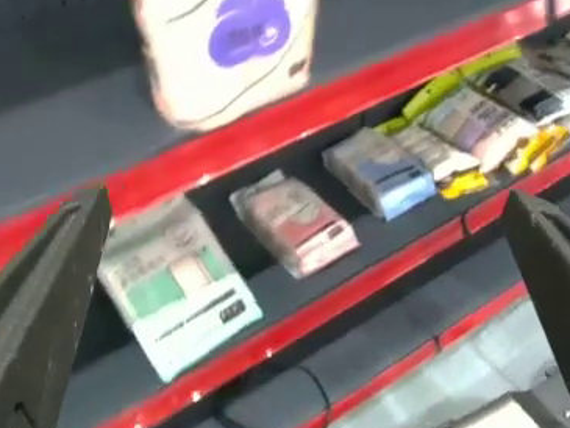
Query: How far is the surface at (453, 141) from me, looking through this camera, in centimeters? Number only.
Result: 103.0
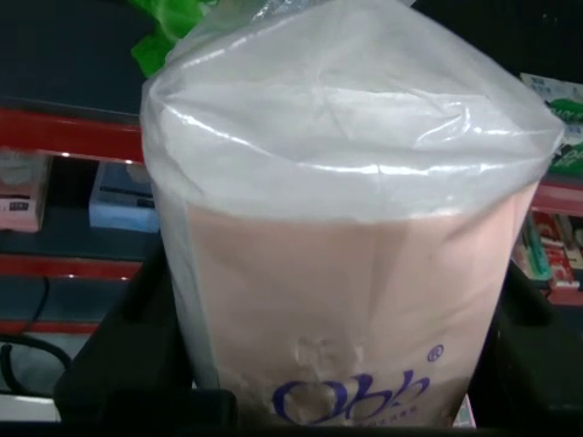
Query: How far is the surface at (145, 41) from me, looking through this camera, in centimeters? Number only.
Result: 35.6
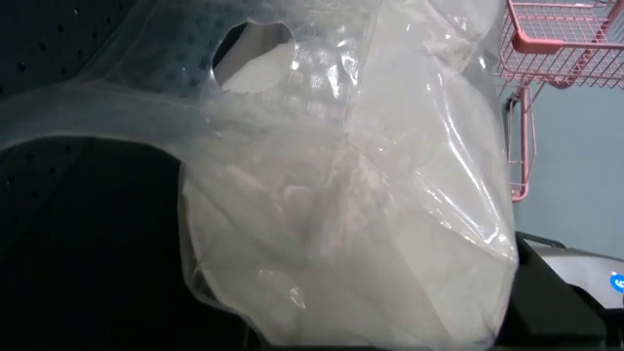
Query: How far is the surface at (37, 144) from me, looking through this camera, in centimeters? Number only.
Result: 27.5
